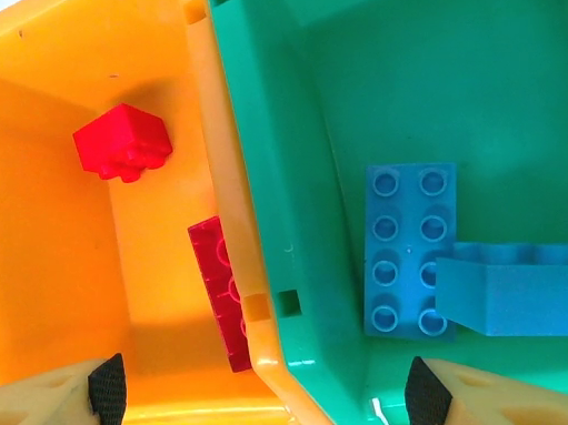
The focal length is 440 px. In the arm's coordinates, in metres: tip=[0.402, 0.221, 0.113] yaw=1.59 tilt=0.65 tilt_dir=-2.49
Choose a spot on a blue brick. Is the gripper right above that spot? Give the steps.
Blue brick: at (410, 218)
Where the gripper would land: (296, 358)
Error right in the image ≈ 0.024 m
Error up in the image ≈ 0.039 m
Image right, in the arm's axes = (cos(yaw), sin(yaw)) = (cos(1.59), sin(1.59)) = (-0.019, 1.000)
Image up, in the arm's axes = (-sin(yaw), cos(yaw)) = (-1.000, -0.019)
Move = error right * image right + error up * image up = 0.024 * (-0.019, 1.000) + 0.039 * (-1.000, -0.019) = (-0.039, 0.023) m
Target = tip + move = (0.402, 0.221) + (-0.039, 0.023) = (0.363, 0.244) m
Distance to move = sqrt((-0.039)^2 + 0.023^2) = 0.045 m
Lined up (within 0.02 m)? 0.045 >= 0.02, so no
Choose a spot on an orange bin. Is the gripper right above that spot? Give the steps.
Orange bin: at (72, 266)
Where the gripper would land: (296, 358)
Error right in the image ≈ -0.124 m
Error up in the image ≈ 0.018 m
Image right, in the arm's axes = (cos(yaw), sin(yaw)) = (cos(1.59), sin(1.59)) = (-0.019, 1.000)
Image up, in the arm's axes = (-sin(yaw), cos(yaw)) = (-1.000, -0.019)
Move = error right * image right + error up * image up = -0.124 * (-0.019, 1.000) + 0.018 * (-1.000, -0.019) = (-0.016, -0.124) m
Target = tip + move = (0.402, 0.221) + (-0.016, -0.124) = (0.386, 0.097) m
Distance to move = sqrt((-0.016)^2 + (-0.124)^2) = 0.125 m
Lined up (within 0.02 m)? 0.125 >= 0.02, so no
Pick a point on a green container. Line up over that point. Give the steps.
Green container: at (467, 56)
Where the gripper would land: (296, 358)
Error right in the image ≈ 0.044 m
Error up in the image ≈ 0.103 m
Image right, in the arm's axes = (cos(yaw), sin(yaw)) = (cos(1.59), sin(1.59)) = (-0.019, 1.000)
Image up, in the arm's axes = (-sin(yaw), cos(yaw)) = (-1.000, -0.019)
Move = error right * image right + error up * image up = 0.044 * (-0.019, 1.000) + 0.103 * (-1.000, -0.019) = (-0.104, 0.042) m
Target = tip + move = (0.402, 0.221) + (-0.104, 0.042) = (0.298, 0.263) m
Distance to move = sqrt((-0.104)^2 + 0.042^2) = 0.112 m
Lined up before moving (within 0.02 m)? 0.112 >= 0.02, so no
